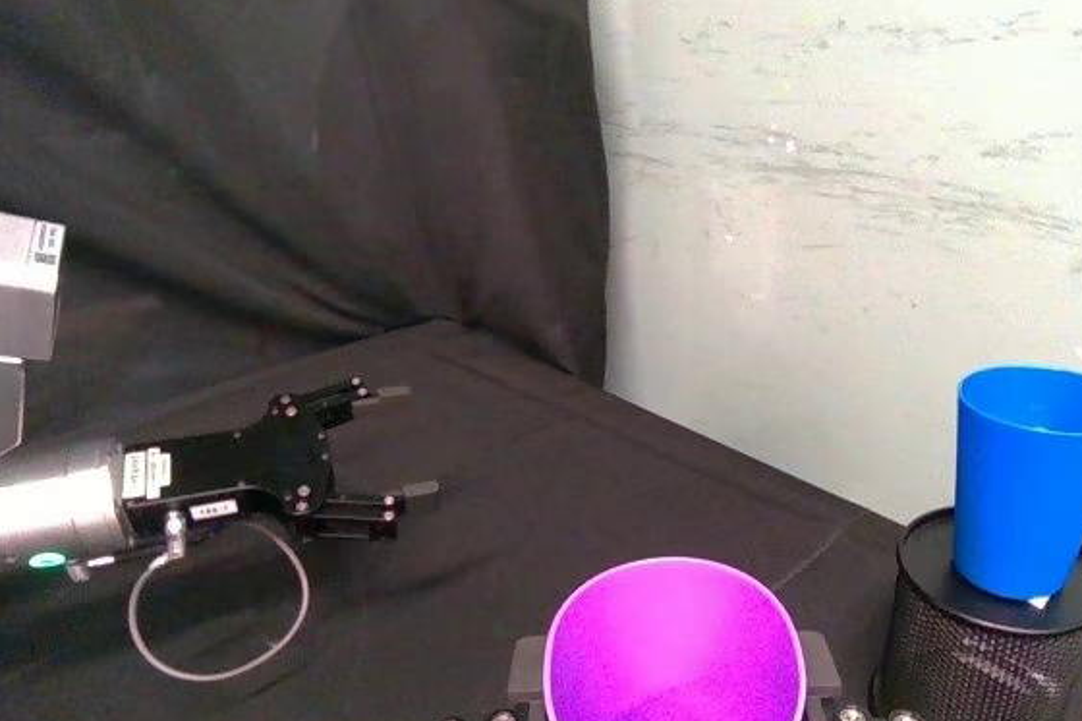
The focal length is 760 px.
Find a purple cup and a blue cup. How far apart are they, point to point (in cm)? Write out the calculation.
Purple cup: pixel (675, 663), depth ≈ 17.3 cm
Blue cup: pixel (1017, 406), depth ≈ 32.1 cm
Difference across the image ≈ 16.9 cm
Depth difference = 32.1 - 17.3 = 14.8 cm
Total distance = √(difference across the image² + depth difference²) = √(16.9² + 14.8²) = 22.5 cm
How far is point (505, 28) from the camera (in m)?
0.768
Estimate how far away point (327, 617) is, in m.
0.461
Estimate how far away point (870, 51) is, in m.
0.694
